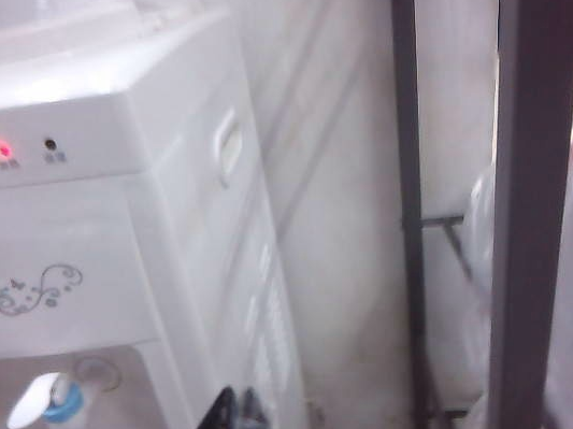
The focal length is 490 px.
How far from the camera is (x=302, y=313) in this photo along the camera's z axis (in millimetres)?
644

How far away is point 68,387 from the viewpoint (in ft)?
0.992

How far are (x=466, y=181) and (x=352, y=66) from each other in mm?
182

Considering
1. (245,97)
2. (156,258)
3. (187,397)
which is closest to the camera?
(156,258)

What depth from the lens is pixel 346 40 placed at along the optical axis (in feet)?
1.573

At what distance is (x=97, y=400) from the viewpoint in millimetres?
326

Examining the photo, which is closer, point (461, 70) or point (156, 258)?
point (156, 258)

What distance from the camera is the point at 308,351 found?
67.6 centimetres

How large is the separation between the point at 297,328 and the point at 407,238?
199mm

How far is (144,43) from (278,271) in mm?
341

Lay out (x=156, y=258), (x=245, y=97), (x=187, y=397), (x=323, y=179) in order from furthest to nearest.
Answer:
(x=323, y=179)
(x=245, y=97)
(x=187, y=397)
(x=156, y=258)

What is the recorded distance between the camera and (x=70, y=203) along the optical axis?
243mm

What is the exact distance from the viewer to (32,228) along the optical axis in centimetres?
25.1

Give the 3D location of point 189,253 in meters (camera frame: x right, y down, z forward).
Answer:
(-0.055, 0.022, 0.279)

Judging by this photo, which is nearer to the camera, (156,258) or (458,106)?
(156,258)

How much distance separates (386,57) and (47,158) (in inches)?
13.97

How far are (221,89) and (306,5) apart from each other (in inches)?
5.82

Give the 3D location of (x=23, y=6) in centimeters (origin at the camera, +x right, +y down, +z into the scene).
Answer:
(-25.3, -20.0, 46.6)

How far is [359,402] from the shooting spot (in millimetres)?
717

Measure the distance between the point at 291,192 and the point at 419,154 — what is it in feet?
0.481

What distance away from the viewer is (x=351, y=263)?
0.602 m

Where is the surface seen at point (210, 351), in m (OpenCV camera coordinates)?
(-0.047, 0.084, 0.303)
